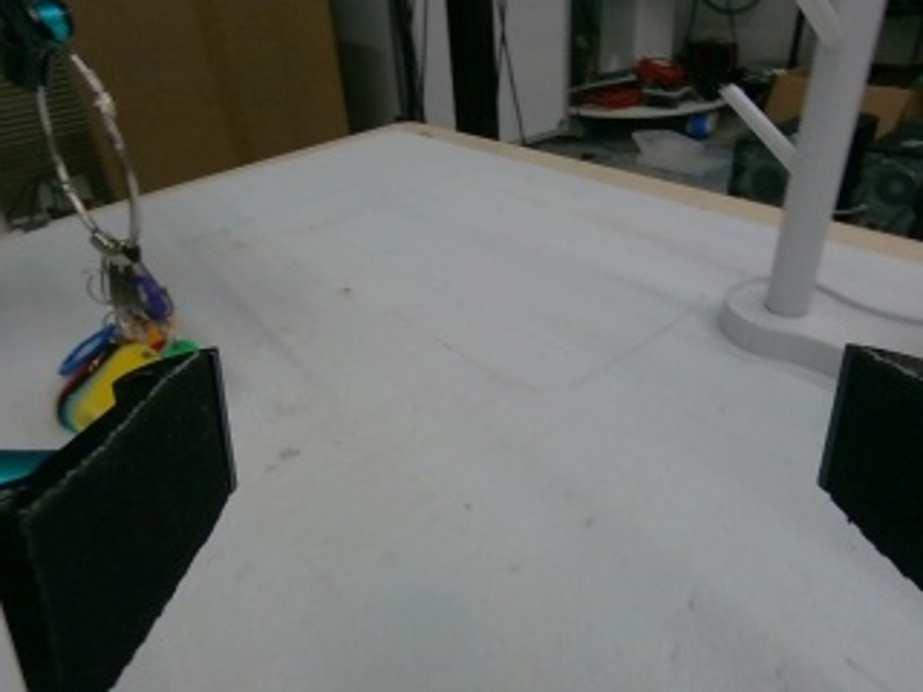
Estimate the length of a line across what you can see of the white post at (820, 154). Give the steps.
True size ≈ 1.9 cm
Edges: (797, 149), (842, 160)
Size in the image = √((842 - 797)² + (160 - 149)²) = 46 px
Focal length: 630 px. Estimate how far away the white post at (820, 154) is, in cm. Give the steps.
Distance from the camera = focal length · true size / size in the image = 630 · 1.9 / 46 = 26.0 cm
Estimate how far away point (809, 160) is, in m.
0.264
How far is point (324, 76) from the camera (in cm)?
194.7
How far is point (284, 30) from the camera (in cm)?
183.4
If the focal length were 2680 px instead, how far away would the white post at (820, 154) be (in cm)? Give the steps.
Distance from the camera = focal length · true size / size in the image = 2680 · 1.9 / 46 = 110.7 cm
